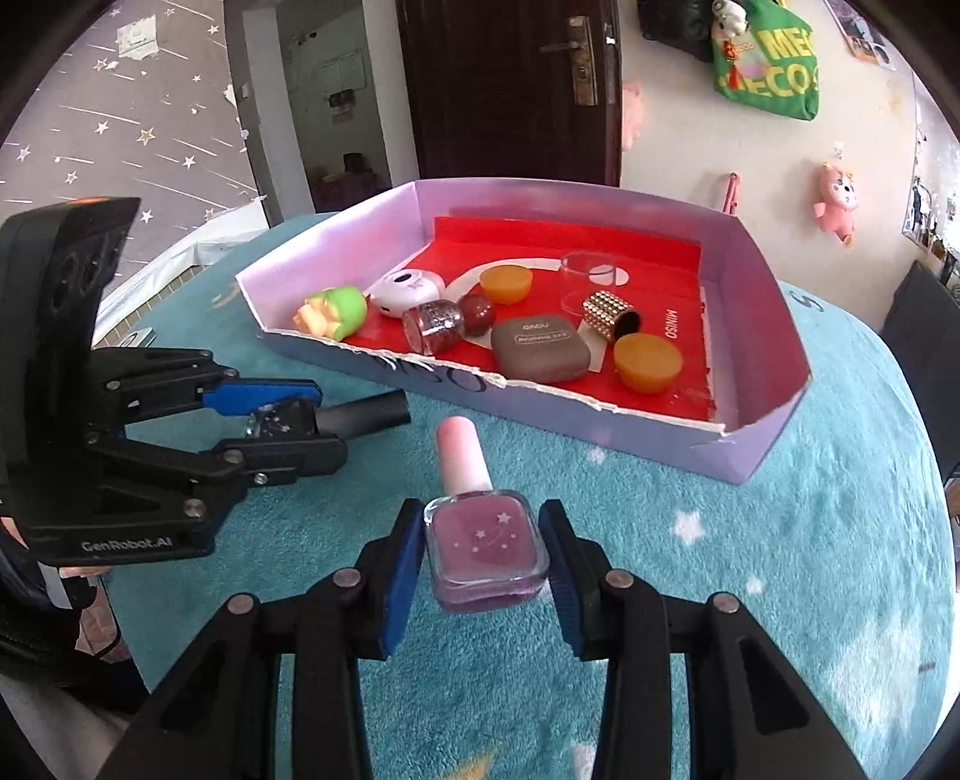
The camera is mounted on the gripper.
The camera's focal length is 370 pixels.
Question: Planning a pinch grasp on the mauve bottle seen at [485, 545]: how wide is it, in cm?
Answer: 3.2

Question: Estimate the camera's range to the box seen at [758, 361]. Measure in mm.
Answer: 145

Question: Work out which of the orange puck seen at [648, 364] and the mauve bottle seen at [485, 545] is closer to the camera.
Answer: mauve bottle

